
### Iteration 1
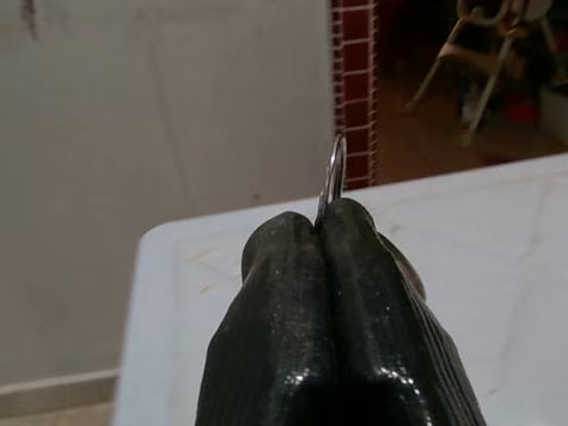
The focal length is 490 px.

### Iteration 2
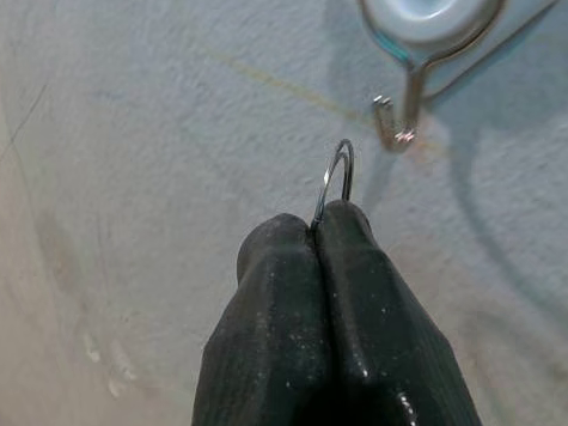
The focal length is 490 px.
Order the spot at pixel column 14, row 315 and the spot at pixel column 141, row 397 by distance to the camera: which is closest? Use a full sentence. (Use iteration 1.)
Out of the spot at pixel column 14, row 315 and the spot at pixel column 141, row 397, closest to the camera is the spot at pixel column 141, row 397.
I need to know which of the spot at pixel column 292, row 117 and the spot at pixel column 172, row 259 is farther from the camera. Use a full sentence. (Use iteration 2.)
When the spot at pixel column 292, row 117 and the spot at pixel column 172, row 259 are compared by camera distance, the farther is the spot at pixel column 172, row 259.
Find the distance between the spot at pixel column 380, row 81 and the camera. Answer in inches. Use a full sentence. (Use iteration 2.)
The distance from the camera to the spot at pixel column 380, row 81 is 5.0 in.
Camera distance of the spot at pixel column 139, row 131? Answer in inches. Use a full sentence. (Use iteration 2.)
In camera coordinates, the spot at pixel column 139, row 131 has a depth of 8.0 in.
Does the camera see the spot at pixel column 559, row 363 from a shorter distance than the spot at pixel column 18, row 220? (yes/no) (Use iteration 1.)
Yes
